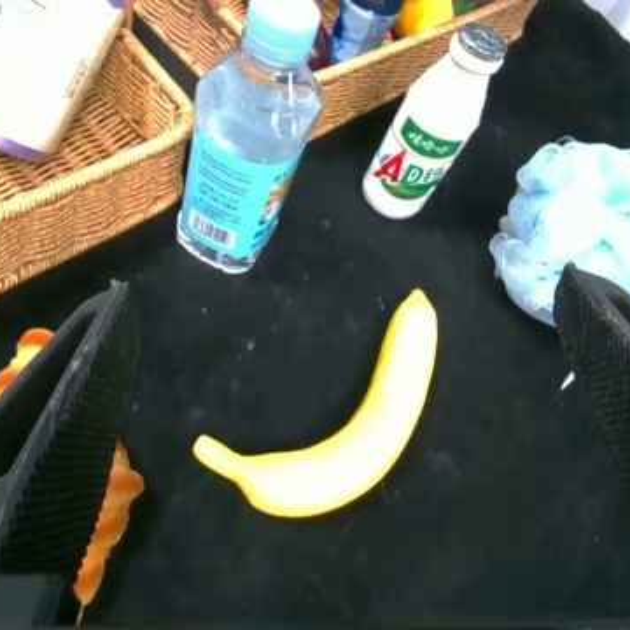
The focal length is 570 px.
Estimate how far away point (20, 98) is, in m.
0.316
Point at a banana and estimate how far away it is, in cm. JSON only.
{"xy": [301, 482], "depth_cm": 29.1}
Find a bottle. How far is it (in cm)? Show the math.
Pixel: (259, 95)
Edge pixels: (196, 108), (302, 149)
Span in pixels = √((302 - 196)² + (149 - 108)²) = 114 px
True span ≈ 5.7 cm
Depth = focal length × true span / span in pixels = 570 × 5.7 / 114 = 28.5 cm
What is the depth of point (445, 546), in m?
0.321
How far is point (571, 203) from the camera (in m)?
0.366
